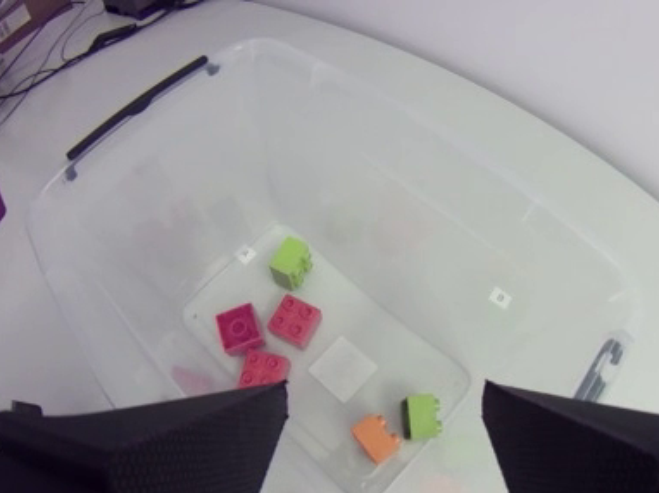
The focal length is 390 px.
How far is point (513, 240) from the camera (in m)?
0.184
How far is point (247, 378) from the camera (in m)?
0.272
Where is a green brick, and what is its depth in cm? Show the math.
Location: (292, 264)
Endpoints: (279, 283), (304, 243)
Apparent span = √((304 - 279)² + (283 - 243)²) = 47 px
True span ≈ 3.8 cm
Depth = focal length × true span / apparent span = 390 × 3.8 / 47 = 31.5 cm
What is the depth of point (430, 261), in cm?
24.0
